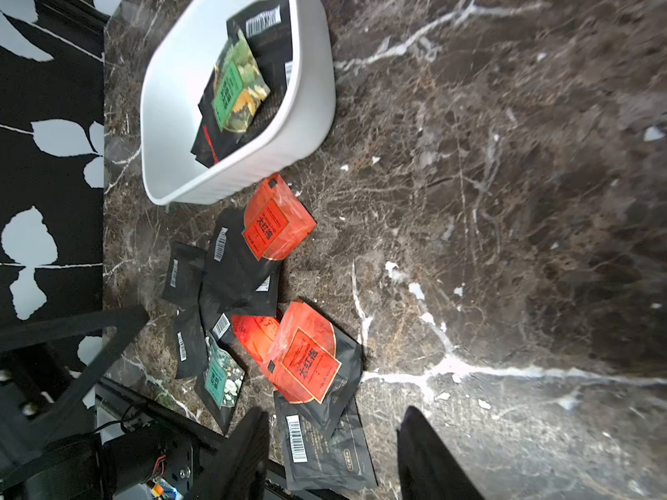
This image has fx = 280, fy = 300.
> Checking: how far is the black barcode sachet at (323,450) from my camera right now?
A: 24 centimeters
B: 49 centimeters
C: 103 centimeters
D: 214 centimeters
A: 24 centimeters
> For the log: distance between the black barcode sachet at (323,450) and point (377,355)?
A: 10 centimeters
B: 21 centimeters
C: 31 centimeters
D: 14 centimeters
A: 10 centimeters
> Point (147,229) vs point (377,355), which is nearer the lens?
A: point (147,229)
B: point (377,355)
B: point (377,355)
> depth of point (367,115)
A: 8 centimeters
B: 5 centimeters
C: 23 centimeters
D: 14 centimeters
C: 23 centimeters
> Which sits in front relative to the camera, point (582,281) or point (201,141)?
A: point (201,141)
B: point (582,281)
B: point (582,281)
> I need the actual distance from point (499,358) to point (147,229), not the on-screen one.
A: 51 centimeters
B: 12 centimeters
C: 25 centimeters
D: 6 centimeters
A: 51 centimeters
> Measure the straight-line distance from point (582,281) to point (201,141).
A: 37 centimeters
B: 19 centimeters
A: 37 centimeters
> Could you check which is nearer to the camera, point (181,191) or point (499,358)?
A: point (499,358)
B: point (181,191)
A: point (499,358)
